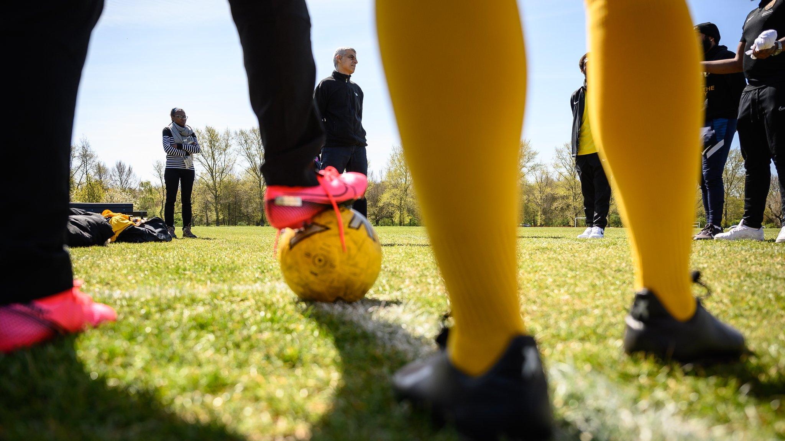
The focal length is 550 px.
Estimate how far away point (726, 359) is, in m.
0.932
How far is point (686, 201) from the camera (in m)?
0.914
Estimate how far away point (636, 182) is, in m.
0.931
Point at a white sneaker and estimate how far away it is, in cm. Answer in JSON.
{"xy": [741, 233], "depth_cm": 314.4}
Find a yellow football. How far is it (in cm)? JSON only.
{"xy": [329, 259], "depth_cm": 131.3}
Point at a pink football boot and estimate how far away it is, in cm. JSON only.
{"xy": [312, 198], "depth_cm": 128.3}
